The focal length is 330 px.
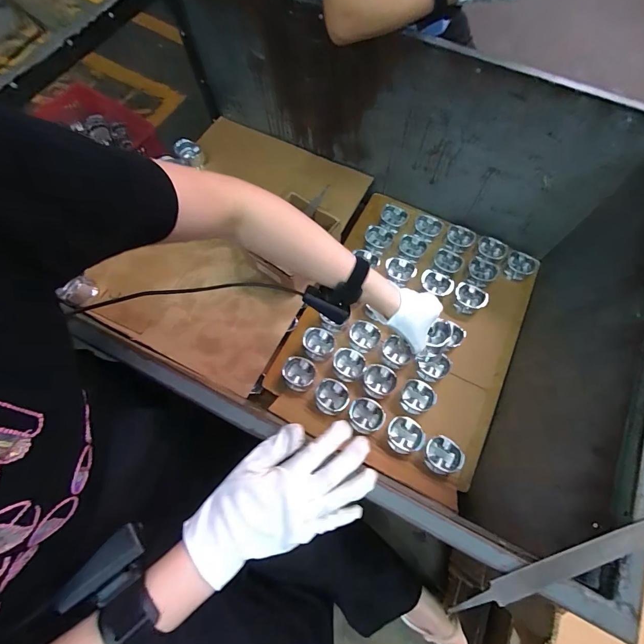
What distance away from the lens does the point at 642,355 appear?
1.310 feet

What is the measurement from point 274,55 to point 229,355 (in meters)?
0.716

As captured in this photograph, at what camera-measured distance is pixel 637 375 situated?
391mm

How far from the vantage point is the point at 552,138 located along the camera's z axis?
2.041 ft

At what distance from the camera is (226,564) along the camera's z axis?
31.5 cm

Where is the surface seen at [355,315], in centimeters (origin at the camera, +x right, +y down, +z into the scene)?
(8.9, -1.8, 84.7)

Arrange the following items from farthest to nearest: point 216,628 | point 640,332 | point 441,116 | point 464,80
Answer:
point 441,116 → point 464,80 → point 216,628 → point 640,332

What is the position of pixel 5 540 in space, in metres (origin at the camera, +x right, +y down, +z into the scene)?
(-0.194, 0.134, 0.224)

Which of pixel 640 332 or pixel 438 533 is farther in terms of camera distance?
pixel 640 332

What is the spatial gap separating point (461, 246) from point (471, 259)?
0.044 metres

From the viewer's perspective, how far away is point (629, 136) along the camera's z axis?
0.550 m

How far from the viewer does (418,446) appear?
711 millimetres

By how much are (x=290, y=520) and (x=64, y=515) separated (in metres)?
0.180

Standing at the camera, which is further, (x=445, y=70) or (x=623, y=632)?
(x=445, y=70)

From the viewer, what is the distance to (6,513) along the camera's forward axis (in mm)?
218

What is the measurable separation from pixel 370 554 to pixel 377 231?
73.9 centimetres

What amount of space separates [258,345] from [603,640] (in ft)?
3.741

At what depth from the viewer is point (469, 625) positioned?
65.0 centimetres

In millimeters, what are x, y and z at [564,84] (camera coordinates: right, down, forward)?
(421, -410, 537)

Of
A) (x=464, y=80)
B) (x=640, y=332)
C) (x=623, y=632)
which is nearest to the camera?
(x=623, y=632)

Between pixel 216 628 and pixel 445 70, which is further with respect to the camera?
pixel 445 70

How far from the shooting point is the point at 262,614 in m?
0.512

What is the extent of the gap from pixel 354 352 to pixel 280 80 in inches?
28.01
